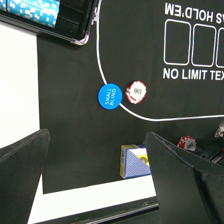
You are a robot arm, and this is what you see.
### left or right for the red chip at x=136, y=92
right

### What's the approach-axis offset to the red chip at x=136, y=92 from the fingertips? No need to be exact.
approximately 0.19 m

